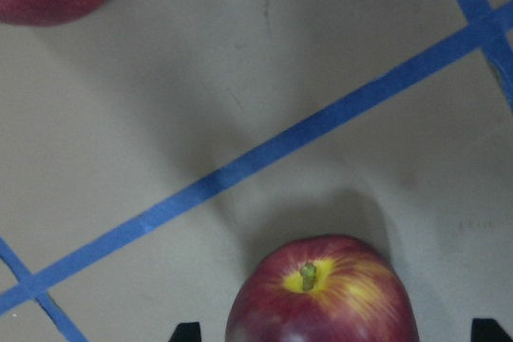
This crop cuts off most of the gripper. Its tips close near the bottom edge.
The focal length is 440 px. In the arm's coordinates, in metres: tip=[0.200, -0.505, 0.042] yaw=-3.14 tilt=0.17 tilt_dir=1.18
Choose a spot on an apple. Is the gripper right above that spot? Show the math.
Apple: at (322, 327)
Going straight down, the gripper lands at: (333, 330)
Error right in the picture ≈ -0.004 m
Error up in the picture ≈ 0.011 m
Picture right, in the arm's axes = (cos(yaw), sin(yaw)) = (cos(-3.14), sin(-3.14)) = (-1.000, -0.002)
Picture up, in the arm's axes = (-sin(yaw), cos(yaw)) = (0.002, -1.000)
Move = error right × picture right + error up × picture up = -0.004 × (-1.000, -0.002) + 0.011 × (0.002, -1.000) = (0.004, -0.011) m
Goal = tip + move = (0.200, -0.505) + (0.004, -0.011) = (0.204, -0.516) m
Length of the move = √(0.004² + (-0.011)²) = 0.012 m
Lined up (within 0.02 m)? 0.012 < 0.02, so yes
